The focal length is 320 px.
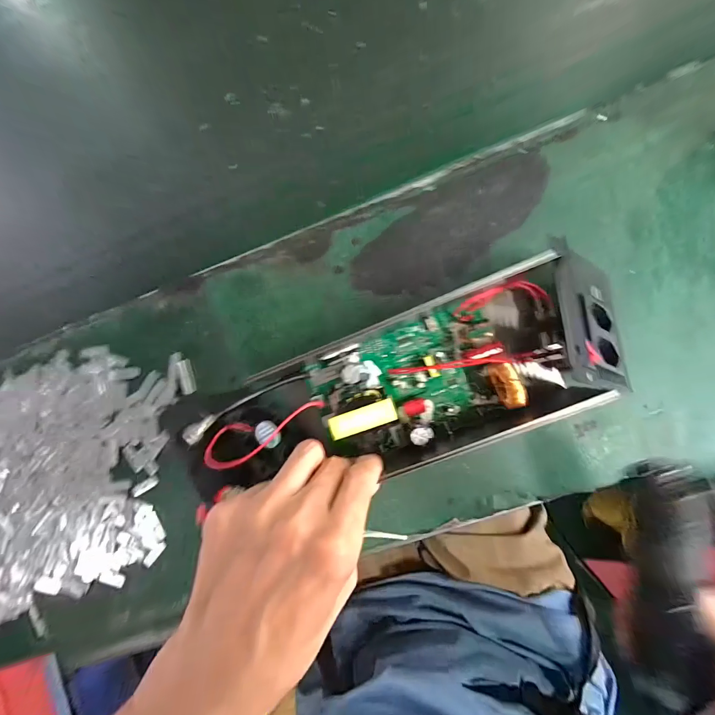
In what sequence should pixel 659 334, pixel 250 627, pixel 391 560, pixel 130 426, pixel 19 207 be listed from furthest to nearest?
pixel 19 207
pixel 391 560
pixel 130 426
pixel 659 334
pixel 250 627

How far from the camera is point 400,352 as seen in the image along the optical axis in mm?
265

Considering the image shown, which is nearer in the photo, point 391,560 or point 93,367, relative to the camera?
point 93,367

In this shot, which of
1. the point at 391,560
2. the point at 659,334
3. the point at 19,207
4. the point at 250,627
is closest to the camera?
the point at 250,627

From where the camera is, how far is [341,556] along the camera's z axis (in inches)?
5.81

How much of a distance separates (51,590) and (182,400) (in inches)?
8.50

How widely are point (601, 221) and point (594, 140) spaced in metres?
0.064

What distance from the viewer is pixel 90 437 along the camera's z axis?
0.299 metres

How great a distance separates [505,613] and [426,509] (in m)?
0.165

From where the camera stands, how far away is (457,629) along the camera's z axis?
1.003ft

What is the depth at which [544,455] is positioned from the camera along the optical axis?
0.260m

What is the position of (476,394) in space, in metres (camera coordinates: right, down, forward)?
(0.095, 0.029, 0.256)

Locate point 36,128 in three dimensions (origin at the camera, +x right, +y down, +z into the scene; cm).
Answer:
(-95.0, -67.9, 95.5)

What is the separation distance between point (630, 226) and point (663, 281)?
0.050 m

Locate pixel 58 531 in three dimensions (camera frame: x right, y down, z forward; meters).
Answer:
(-0.276, 0.160, 0.297)

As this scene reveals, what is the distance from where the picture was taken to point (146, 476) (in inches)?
11.67

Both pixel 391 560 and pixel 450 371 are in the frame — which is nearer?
pixel 450 371

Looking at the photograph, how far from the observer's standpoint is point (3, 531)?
0.298m

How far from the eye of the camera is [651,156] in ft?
0.824

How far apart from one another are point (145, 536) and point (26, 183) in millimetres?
1275

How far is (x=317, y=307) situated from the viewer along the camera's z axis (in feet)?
0.936

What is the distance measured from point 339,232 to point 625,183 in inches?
9.09

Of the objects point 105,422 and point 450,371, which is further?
point 105,422
